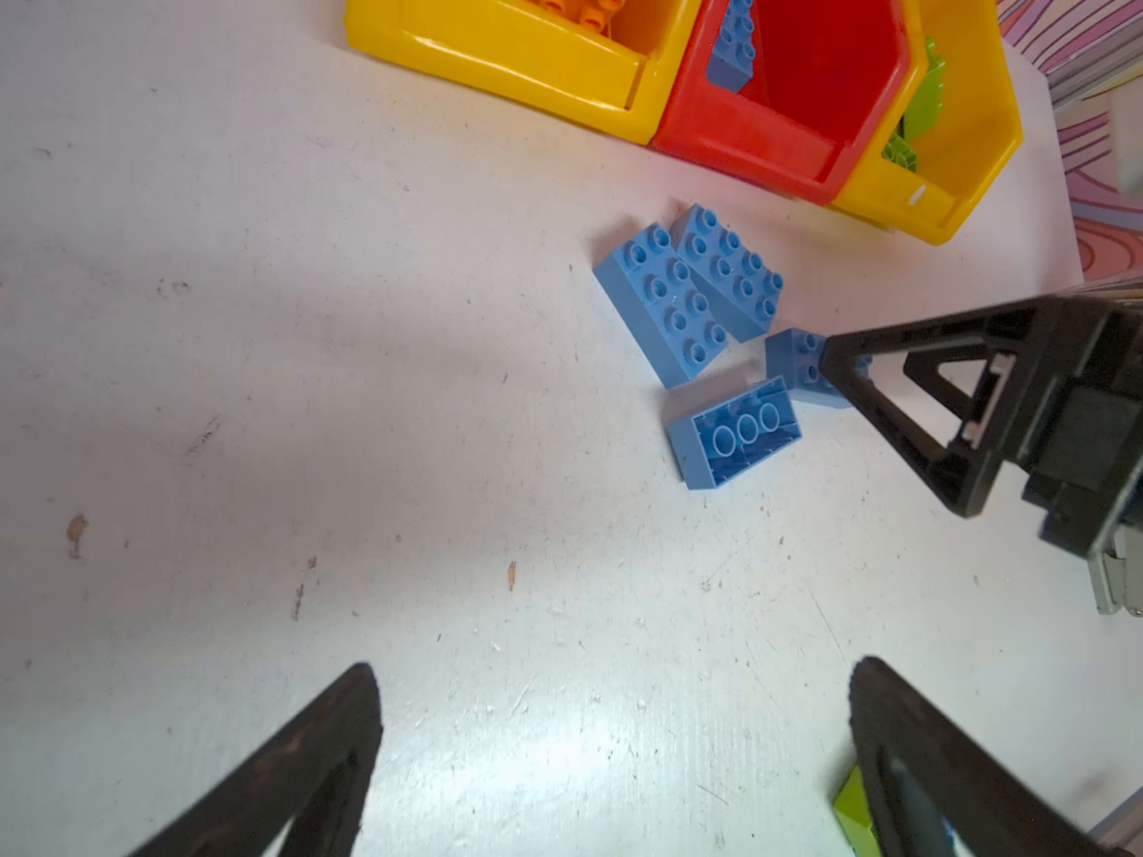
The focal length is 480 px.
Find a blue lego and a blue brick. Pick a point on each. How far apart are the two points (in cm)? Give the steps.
Blue lego: at (739, 433), depth ~ 23.0 cm
Blue brick: at (739, 287), depth ~ 23.4 cm
Offset across the image ~ 6.6 cm
Depth offset = 23.4 - 23.0 = 0.4 cm
Distance = sqrt(offset across the image**2 + depth offset**2) = sqrt(6.6**2 + 0.4**2) = 6.6 cm
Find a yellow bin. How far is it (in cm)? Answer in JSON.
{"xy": [501, 46], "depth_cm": 17.2}
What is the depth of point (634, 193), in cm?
23.9
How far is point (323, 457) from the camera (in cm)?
15.9
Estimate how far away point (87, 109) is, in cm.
14.3
